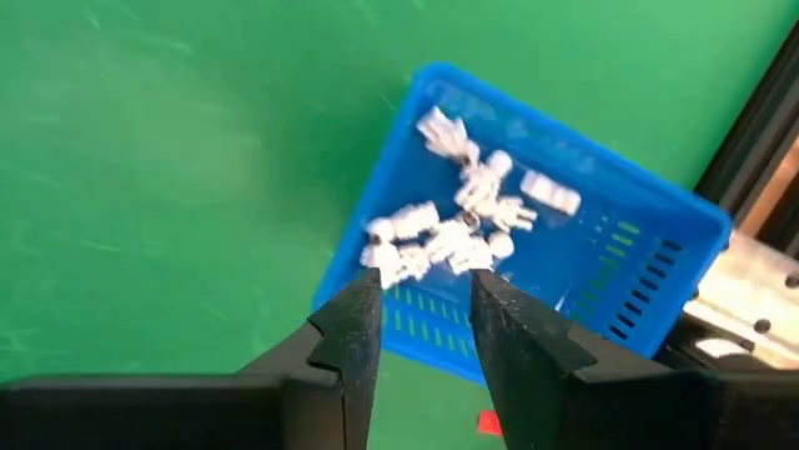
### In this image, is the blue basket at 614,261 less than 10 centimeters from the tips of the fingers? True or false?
False.

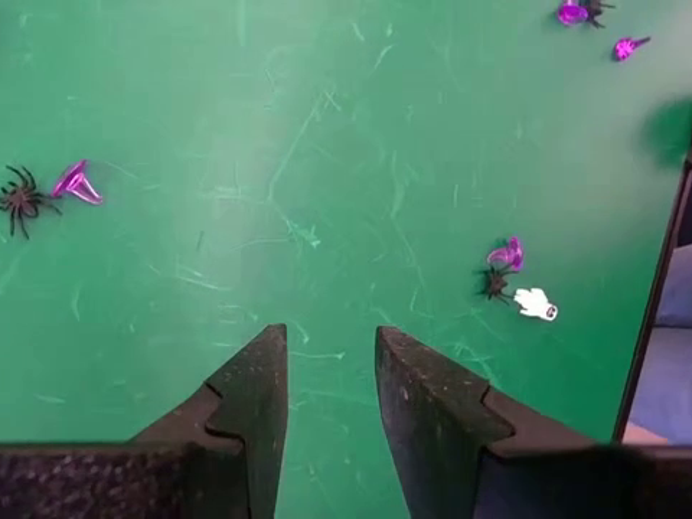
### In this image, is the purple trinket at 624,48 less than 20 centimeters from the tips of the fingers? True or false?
False.

